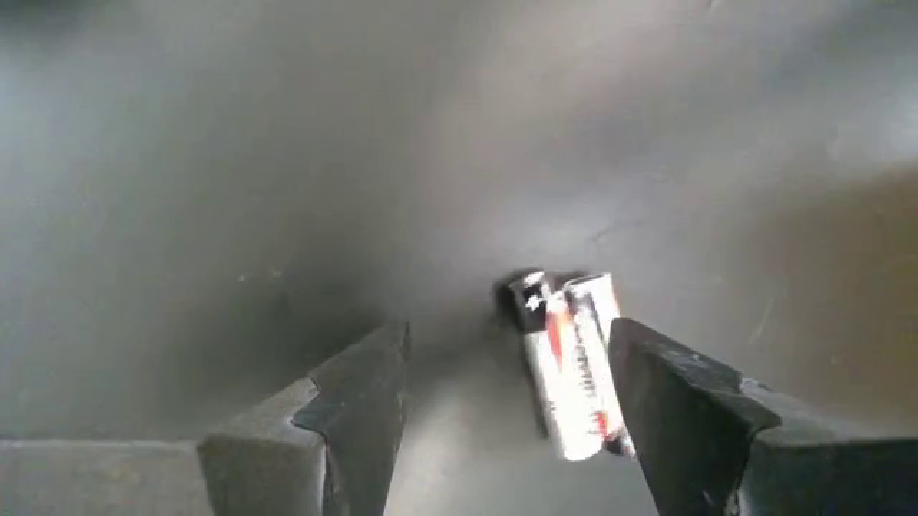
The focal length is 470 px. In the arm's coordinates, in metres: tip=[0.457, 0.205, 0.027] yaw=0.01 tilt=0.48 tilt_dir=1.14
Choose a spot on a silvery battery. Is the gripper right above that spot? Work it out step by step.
Silvery battery: at (555, 353)
Spot straight below the gripper: (472, 328)
Offset right in the image ≈ 0.024 m
Offset up in the image ≈ -0.006 m
Image right, in the arm's axes = (cos(yaw), sin(yaw)) = (cos(0.01), sin(0.01)) = (1.000, 0.010)
Image up, in the arm's axes = (-sin(yaw), cos(yaw)) = (-0.010, 1.000)
Move = offset right × image right + offset up × image up = 0.024 × (1.000, 0.010) + (-0.006) × (-0.010, 1.000) = (0.024, -0.006) m
New position = tip + move = (0.457, 0.205) + (0.024, -0.006) = (0.481, 0.199) m
Distance to move = √(0.024² + (-0.006)²) = 0.025 m
Lined up (within 0.02 m)? 0.025 ≥ 0.02, so no
